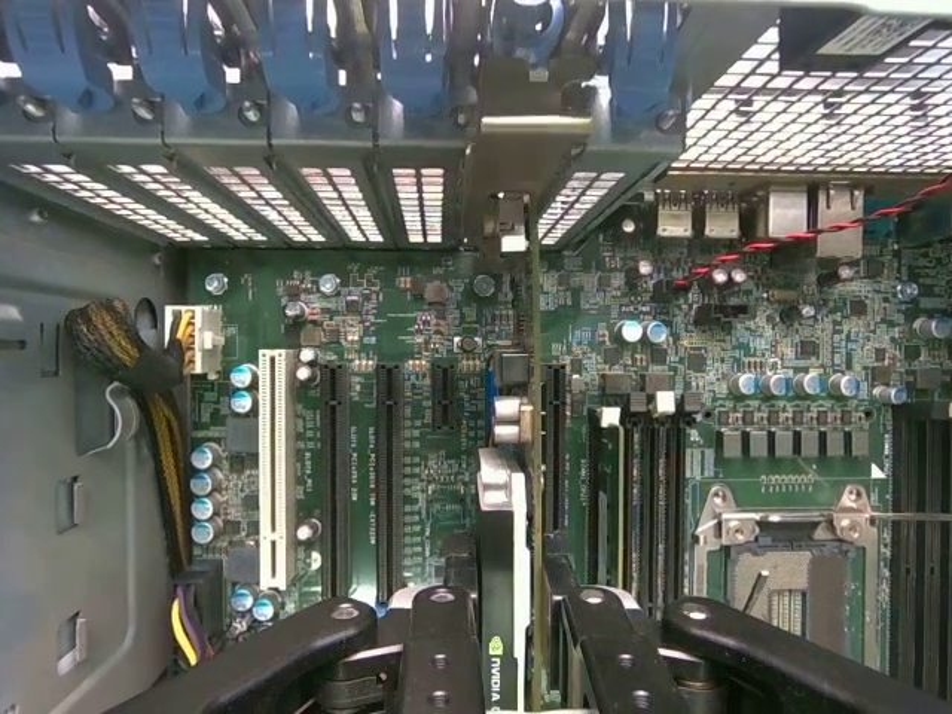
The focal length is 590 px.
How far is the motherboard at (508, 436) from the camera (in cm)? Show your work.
Physical size: about 28.6 cm
Opposite edges: (192, 436), (917, 436)
Apparent size = 917 - 192 = 725 px
Depth = focal length * physical size / apparent size = 590 * 28.6 / 725 = 23.3 cm
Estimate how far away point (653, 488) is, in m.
0.228
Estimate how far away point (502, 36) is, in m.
0.108
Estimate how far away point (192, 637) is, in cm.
18.6
